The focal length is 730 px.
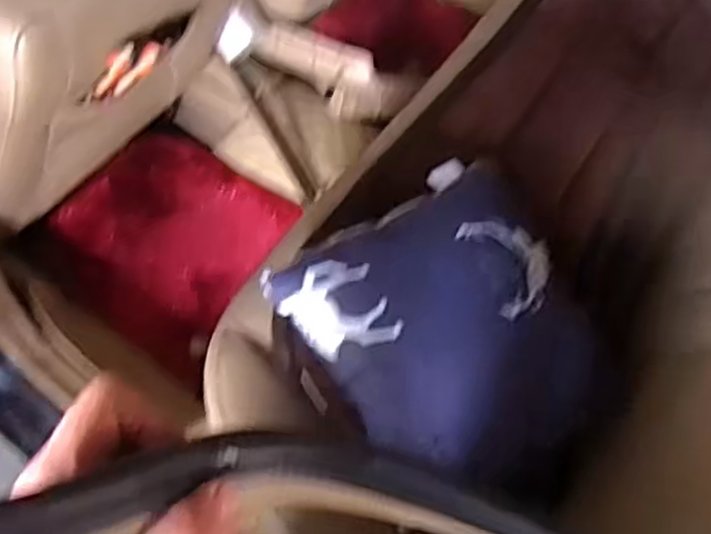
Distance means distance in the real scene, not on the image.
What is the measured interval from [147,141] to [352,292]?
2.581ft

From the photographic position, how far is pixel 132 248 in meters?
1.374

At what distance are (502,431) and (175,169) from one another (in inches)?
33.38

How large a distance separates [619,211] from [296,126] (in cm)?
61.3

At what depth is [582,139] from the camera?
1167mm

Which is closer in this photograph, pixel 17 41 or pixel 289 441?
pixel 289 441

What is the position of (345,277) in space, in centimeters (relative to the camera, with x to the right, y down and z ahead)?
(-1.6, 1.0, 89.2)

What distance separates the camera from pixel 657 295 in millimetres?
1063

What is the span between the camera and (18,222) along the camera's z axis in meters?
1.167

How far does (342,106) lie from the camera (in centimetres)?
142.5

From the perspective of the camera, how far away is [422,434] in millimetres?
854

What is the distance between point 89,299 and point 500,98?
0.823 m

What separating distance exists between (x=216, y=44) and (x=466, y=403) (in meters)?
0.829

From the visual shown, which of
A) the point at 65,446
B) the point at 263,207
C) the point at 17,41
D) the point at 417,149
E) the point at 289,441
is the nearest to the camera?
the point at 65,446

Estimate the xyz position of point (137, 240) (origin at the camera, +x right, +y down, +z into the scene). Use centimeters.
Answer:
(-42.3, -5.2, 137.5)

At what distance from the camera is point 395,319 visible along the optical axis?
0.852m

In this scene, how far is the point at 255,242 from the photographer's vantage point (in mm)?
1350

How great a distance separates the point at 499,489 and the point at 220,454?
61.4 cm

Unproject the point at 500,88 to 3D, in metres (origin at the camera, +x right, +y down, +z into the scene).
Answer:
(0.227, -0.289, 1.187)

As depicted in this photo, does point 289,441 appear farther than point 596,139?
No

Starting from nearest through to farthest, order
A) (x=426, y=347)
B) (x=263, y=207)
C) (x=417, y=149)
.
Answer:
(x=426, y=347) → (x=417, y=149) → (x=263, y=207)

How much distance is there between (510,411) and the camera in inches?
34.91

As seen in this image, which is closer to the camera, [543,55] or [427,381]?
[427,381]
